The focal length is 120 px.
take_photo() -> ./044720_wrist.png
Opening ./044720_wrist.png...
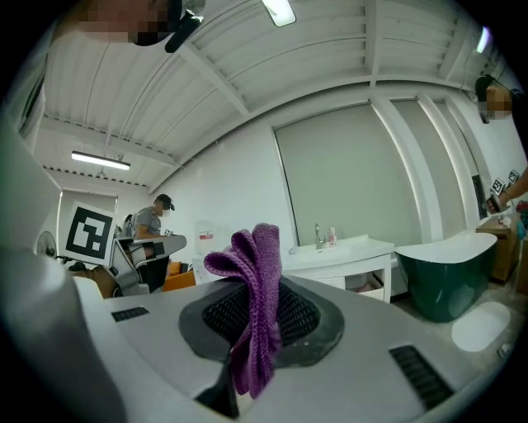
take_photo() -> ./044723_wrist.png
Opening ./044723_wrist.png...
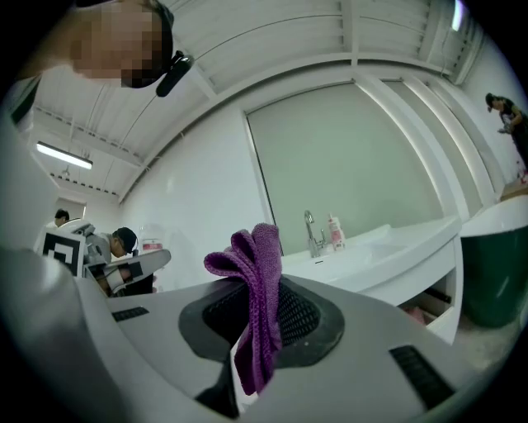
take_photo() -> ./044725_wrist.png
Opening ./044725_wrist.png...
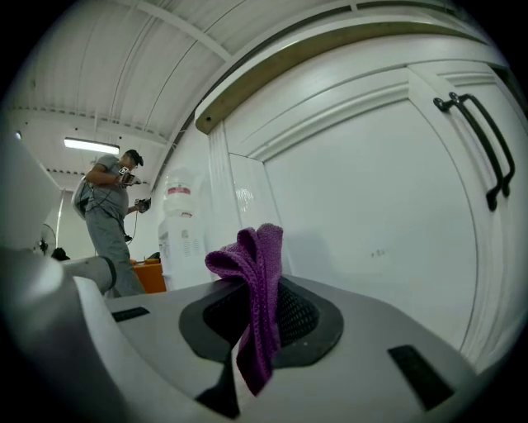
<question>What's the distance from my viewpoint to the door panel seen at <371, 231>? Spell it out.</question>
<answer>Eight centimetres.</answer>
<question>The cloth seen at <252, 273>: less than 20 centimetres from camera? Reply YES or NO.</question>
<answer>YES.</answer>
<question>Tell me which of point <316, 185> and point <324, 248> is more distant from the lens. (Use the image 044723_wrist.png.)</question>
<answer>Point <316, 185>.</answer>
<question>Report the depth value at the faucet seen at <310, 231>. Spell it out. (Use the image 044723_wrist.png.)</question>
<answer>Sixty-seven centimetres.</answer>
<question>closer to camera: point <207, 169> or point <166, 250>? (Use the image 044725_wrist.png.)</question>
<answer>Point <166, 250>.</answer>
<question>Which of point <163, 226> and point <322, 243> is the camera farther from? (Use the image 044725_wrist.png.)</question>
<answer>Point <163, 226>.</answer>
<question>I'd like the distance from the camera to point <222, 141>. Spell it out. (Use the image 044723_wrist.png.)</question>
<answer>One hundred seventeen centimetres.</answer>
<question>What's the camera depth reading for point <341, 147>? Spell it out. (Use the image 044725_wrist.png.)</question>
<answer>Ten centimetres.</answer>
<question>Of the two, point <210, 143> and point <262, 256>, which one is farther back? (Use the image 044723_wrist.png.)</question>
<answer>Point <210, 143>.</answer>
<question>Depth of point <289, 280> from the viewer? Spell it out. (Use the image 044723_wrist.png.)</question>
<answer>Nine centimetres.</answer>
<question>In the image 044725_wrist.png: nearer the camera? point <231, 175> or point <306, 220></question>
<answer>Point <306, 220>.</answer>
